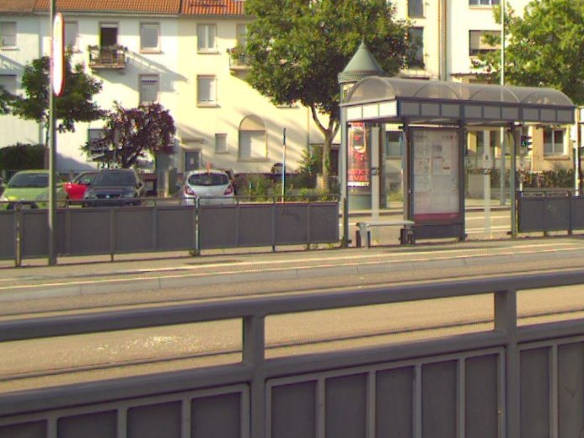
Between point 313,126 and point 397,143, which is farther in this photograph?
point 313,126

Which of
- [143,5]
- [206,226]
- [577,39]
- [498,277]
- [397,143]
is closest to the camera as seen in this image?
[498,277]

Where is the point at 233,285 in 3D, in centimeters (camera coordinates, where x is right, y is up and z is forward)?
(-75, -81, 1089)

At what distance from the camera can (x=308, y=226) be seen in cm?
1521

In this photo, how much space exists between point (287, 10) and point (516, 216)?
21.8 metres

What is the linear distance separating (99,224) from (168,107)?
3539cm

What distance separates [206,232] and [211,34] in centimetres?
3544

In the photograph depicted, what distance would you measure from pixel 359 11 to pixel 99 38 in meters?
20.9

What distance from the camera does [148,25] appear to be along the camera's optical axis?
2082 inches

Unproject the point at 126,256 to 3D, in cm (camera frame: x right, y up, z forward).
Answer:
(-252, -55, 1308)

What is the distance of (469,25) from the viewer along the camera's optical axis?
48.7 m

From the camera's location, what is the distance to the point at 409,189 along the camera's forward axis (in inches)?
638

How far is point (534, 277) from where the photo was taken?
37.2 feet

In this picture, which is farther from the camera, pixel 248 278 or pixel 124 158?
pixel 124 158

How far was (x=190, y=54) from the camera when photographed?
48.0 metres

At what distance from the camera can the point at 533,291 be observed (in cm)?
979

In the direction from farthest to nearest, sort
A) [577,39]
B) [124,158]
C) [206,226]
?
[124,158] > [577,39] > [206,226]

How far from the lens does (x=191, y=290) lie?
10.7m

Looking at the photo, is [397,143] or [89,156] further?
[89,156]

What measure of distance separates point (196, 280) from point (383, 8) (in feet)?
98.5

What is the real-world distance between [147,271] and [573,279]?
5590mm

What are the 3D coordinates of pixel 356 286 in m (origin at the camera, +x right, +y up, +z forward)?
(0.83, -0.81, 10.47)

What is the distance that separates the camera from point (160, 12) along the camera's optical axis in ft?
157
